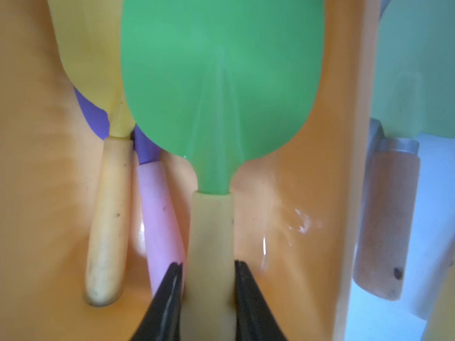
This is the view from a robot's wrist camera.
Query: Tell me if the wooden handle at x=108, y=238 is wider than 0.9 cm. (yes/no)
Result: Yes.
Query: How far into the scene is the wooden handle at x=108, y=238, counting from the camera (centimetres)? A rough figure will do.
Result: 12
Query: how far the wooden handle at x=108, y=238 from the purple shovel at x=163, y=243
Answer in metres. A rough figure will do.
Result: 0.03
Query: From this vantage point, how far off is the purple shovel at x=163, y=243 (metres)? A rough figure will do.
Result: 0.12
